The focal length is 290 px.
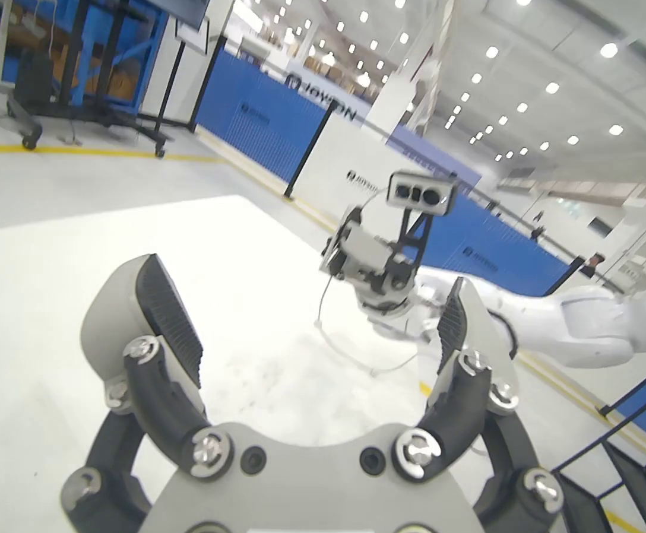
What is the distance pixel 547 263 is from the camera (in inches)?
112.55

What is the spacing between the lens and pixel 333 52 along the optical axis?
19.645 ft

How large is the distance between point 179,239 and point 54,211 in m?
1.33

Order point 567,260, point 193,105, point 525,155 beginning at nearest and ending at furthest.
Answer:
1. point 567,260
2. point 193,105
3. point 525,155

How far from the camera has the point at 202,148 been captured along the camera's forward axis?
3.18 metres

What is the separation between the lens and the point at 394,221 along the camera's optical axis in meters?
3.24

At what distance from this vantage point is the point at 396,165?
3017 mm

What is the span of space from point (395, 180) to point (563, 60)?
228.29 inches

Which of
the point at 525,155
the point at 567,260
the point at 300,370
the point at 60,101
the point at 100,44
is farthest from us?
the point at 525,155

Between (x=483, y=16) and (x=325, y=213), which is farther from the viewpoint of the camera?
(x=483, y=16)

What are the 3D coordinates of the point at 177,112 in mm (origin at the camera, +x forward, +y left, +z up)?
(3260, 1726, 1832)

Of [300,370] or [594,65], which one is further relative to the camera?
[594,65]

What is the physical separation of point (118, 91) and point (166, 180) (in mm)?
1303

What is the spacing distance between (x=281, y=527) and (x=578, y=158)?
8.07 m

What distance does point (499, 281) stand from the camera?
3.02 m

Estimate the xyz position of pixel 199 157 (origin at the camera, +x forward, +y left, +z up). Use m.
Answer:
(2.892, 1.287, 1.133)

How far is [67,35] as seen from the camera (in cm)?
197.7

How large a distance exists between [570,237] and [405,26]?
514.6 cm

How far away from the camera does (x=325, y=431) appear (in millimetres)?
340

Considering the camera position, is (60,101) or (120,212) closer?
(120,212)

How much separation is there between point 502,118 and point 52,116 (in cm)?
737.4

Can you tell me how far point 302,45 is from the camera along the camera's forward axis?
19.348ft

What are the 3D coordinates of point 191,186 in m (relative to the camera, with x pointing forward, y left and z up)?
(2.271, 1.072, 0.651)
